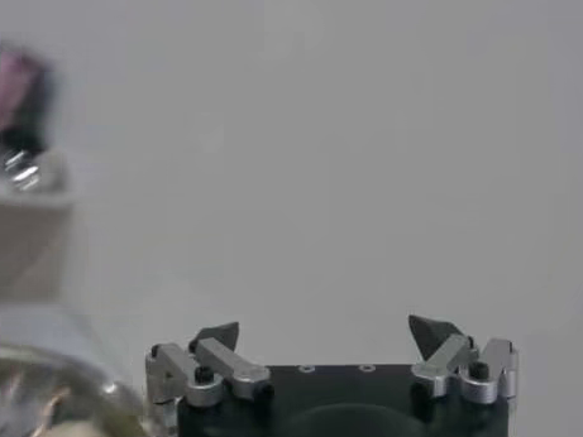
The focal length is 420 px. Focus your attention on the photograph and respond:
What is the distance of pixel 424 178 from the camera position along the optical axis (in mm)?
479

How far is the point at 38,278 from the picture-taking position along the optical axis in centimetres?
100.1

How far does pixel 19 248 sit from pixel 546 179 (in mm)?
1159

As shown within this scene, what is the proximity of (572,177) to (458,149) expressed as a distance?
11.6cm

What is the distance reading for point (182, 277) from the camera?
0.712 m

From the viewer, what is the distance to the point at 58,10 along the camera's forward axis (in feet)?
3.459

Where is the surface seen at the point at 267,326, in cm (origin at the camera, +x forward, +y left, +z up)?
(59.2, 3.4, -15.4)

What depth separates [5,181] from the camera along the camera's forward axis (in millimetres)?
915

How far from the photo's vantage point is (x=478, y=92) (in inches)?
17.90

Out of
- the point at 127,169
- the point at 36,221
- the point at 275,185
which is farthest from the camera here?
the point at 36,221

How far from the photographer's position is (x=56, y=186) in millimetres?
956

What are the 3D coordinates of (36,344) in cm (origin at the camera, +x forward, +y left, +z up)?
(77.6, 47.2, -23.3)

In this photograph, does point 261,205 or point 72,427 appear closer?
point 72,427

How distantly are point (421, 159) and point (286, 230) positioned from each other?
0.686 ft

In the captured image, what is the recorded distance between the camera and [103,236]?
0.866 metres

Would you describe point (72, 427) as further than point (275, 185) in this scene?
No

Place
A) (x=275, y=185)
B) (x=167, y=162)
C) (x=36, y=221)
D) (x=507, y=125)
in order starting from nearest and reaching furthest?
(x=507, y=125)
(x=275, y=185)
(x=167, y=162)
(x=36, y=221)

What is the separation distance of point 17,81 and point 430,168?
3.340 feet

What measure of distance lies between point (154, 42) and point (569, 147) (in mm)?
745

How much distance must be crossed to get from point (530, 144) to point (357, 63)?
0.799 feet

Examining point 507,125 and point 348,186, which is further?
point 348,186

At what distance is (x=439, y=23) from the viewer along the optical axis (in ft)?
1.606

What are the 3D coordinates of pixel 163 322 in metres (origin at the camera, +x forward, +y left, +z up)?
(0.725, 0.221, -0.181)
